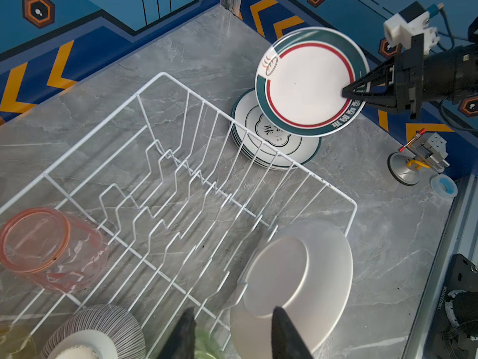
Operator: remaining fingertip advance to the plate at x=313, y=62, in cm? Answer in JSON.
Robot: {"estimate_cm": 37.1}
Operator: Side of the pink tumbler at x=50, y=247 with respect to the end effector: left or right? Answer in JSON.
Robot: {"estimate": "left"}
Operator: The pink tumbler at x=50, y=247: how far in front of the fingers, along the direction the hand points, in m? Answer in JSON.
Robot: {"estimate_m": 0.123}
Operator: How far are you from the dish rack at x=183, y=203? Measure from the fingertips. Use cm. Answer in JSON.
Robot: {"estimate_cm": 31.0}
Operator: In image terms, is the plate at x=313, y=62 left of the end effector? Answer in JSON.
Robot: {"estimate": false}
